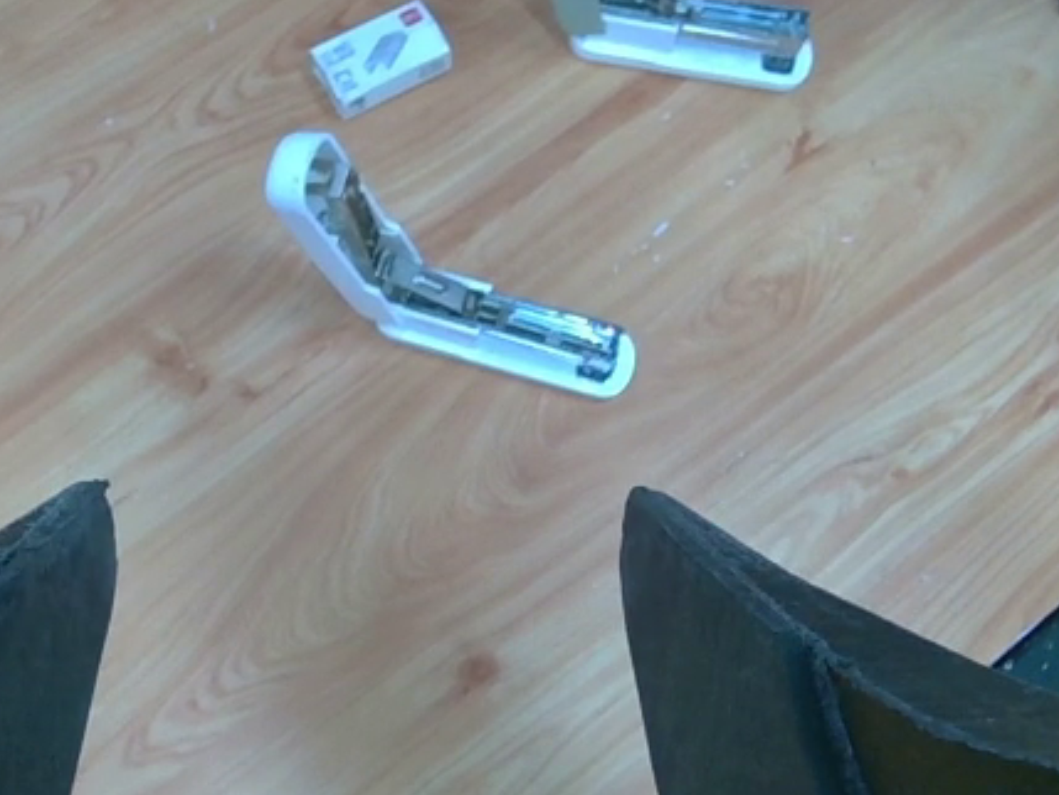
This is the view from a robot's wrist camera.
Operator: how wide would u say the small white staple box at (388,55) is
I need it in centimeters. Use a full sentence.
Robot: The width of the small white staple box at (388,55) is 4 cm.
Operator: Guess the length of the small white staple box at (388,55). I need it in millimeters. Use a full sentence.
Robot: Lengthwise, the small white staple box at (388,55) comes in at around 56 mm.
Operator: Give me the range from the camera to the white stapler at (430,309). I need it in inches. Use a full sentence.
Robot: The z-distance from the camera to the white stapler at (430,309) is 16 in.
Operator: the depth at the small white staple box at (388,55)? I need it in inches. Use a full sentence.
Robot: Relative to the camera, the small white staple box at (388,55) sits at a depth of 18 in.
